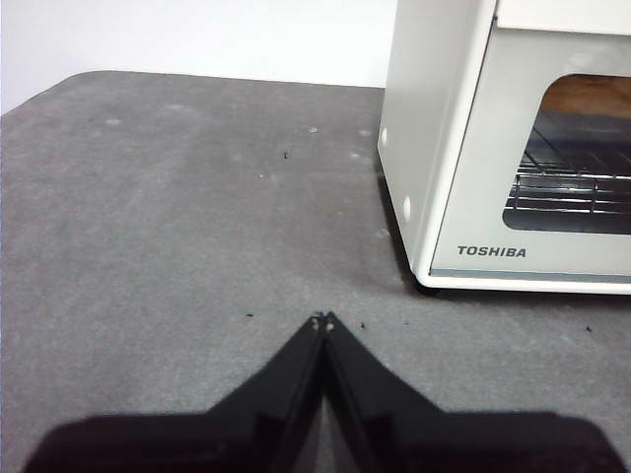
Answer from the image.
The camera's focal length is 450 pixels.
Relative to the camera, the surface at 48,424 sits at a depth of 215mm.
The camera's distance to the surface at 525,373 comes out to 256mm.
The camera is separated from the surface at 605,425 by 231mm.
The picture puts the surface at 312,365 at a depth of 97mm.
Taking depth into account, the surface at 525,373 and the surface at 312,365 are 203mm apart.
From the camera's viewpoint, the closer of the surface at 217,362 and the surface at 455,110 is the surface at 455,110.
